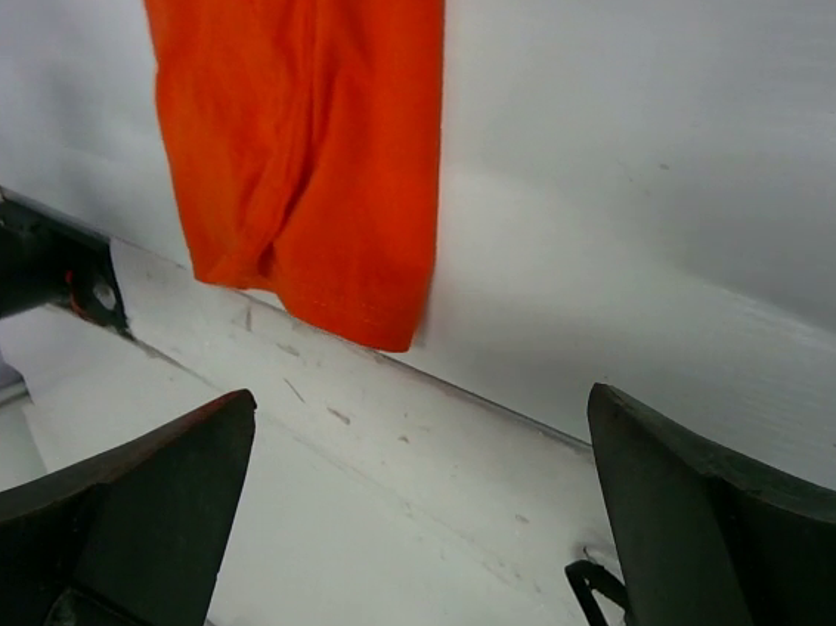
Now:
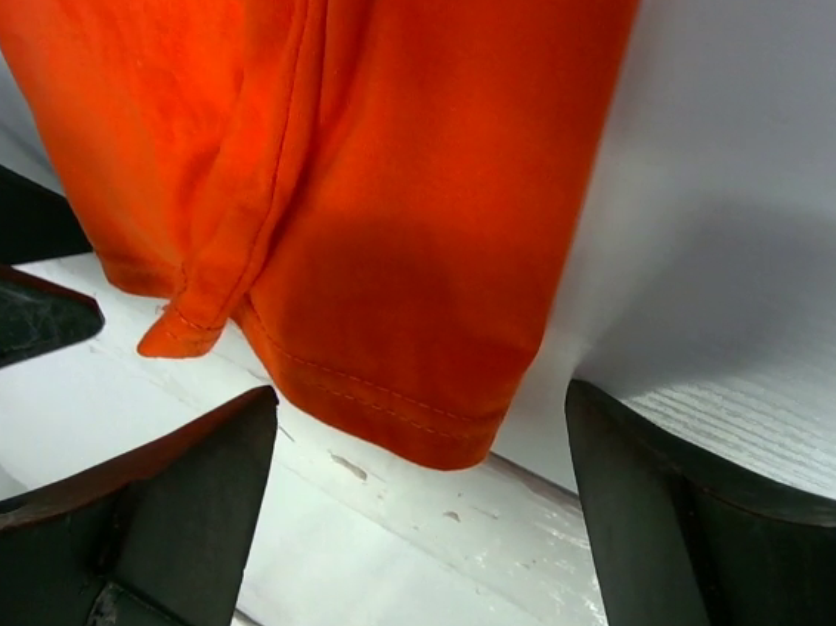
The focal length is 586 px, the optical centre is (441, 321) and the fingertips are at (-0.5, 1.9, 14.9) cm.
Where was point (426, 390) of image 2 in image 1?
[366, 296]
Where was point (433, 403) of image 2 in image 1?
[369, 303]
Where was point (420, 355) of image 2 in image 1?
[364, 271]
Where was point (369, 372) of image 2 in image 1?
[335, 287]
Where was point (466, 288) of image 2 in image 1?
[388, 228]
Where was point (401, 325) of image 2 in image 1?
[354, 254]
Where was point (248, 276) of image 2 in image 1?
[272, 232]
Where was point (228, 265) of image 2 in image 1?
[261, 224]
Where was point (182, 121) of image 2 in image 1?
[248, 156]
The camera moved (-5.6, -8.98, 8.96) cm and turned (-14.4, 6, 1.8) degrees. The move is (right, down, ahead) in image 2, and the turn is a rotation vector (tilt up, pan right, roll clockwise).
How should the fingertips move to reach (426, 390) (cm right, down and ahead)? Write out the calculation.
In image 1: (366, 296)
Lens distortion: small
With the camera's turn undone = (366, 296) rotated by (14.4, -6, -1.8) degrees = (294, 145)
Parallax in y = 145 - 390 = -245 px
Pixels from centre = 145 - 321 = -176 px
Depth = (focal length * move down - pixels from centre * move ahead) / parallax = (586 * (-8.98) - (-176) * 8.96) / (-245) = (-5262.28 - (-1576.96)) / (-245) = -3685.32 / (-245) = 15.0 cm
Right of the camera = (x - centre x) * depth / focal length = (426 - 441) * 15.0 / 586 = -0.4 cm
Down from the camera = (y - centre y) * depth / focal length = (390 - 321) * 15.0 / 586 = 1.8 cm
From the fingertips = (right, down, depth) - fingertips = (-0.4, 1.8, 15.0) - (-0.5, 1.9, 14.9) = (0.1, -0.1, 0.1) cm
Between the fingers? yes
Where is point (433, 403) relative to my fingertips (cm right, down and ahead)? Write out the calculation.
In image 1: (369, 303)
Lens distortion: small
With the camera's turn undone = (369, 303) rotated by (14.4, -6, -1.8) degrees = (298, 153)
Parallax in y = 153 - 403 = -250 px
Pixels from centre = 153 - 321 = -168 px
Depth = (focal length * move down - pixels from centre * move ahead) / parallax = (586 * (-8.98) - (-168) * 8.96) / (-250) = (-5262.28 - (-1505.28)) / (-250) = -3757 / (-250) = 15.0 cm
Right of the camera = (x - centre x) * depth / focal length = (433 - 441) * 15.0 / 586 = -0.2 cm
Down from the camera = (y - centre y) * depth / focal length = (403 - 321) * 15.0 / 586 = 2.1 cm
From the fingertips = (right, down, depth) - fingertips = (-0.2, 2.1, 15.0) - (-0.5, 1.9, 14.9) = (0.3, 0.2, 0.1) cm
Between the fingers? yes
